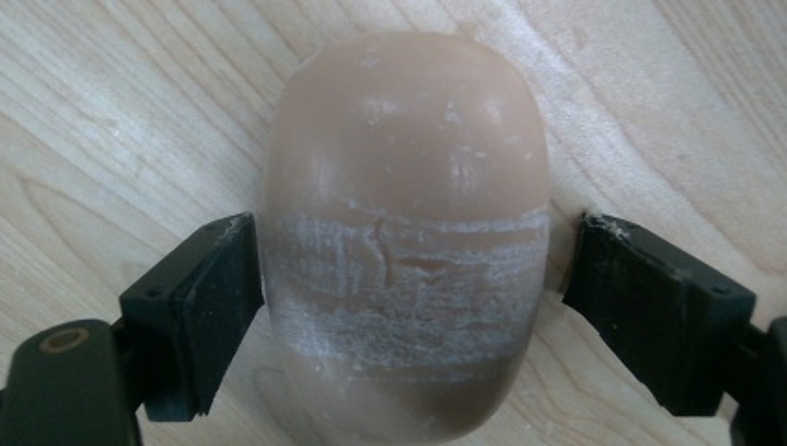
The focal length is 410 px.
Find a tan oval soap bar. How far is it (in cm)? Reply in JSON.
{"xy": [405, 231], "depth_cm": 6.4}
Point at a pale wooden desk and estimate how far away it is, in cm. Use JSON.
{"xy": [112, 112], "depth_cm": 9.3}
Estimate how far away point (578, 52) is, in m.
0.086
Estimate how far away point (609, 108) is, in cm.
8.9
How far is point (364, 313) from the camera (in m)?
0.069
